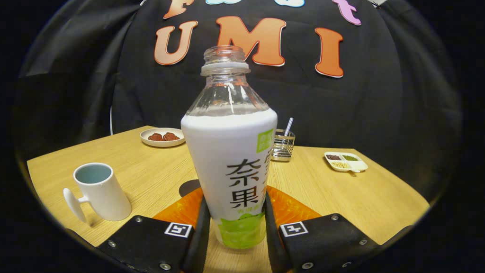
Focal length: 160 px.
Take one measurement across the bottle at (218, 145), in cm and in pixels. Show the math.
Physical span ~ 4.8 cm
Opposite edges: (185, 141), (271, 152)
Span in the image = sqrt((271 - 185)**2 + (152 - 141)**2) = 87 px
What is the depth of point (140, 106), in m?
0.782
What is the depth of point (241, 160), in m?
0.077
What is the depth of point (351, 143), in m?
0.601
